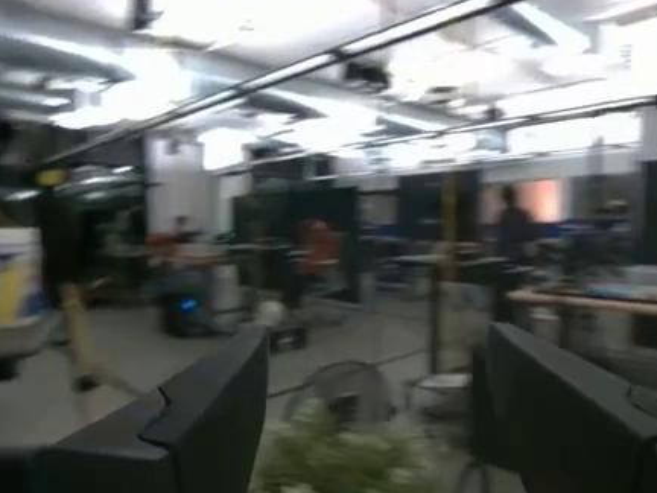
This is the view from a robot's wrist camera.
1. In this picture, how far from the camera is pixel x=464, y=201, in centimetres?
275.5 cm.
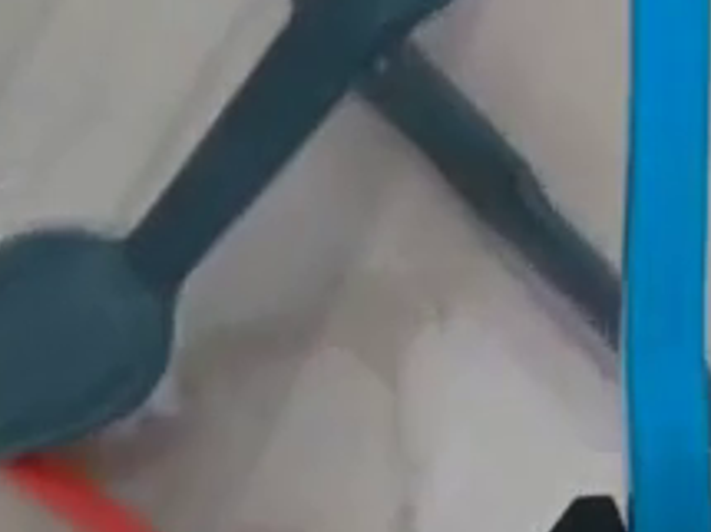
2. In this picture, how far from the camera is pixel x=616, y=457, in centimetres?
24.2 cm.
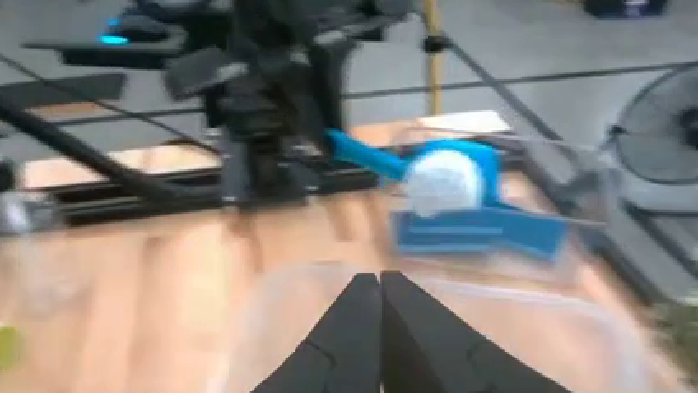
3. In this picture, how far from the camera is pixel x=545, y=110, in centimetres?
284.4 cm.
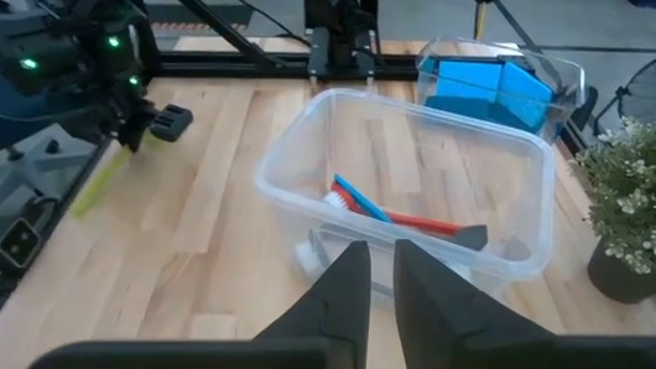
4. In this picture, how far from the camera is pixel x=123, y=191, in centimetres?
55.5 cm.
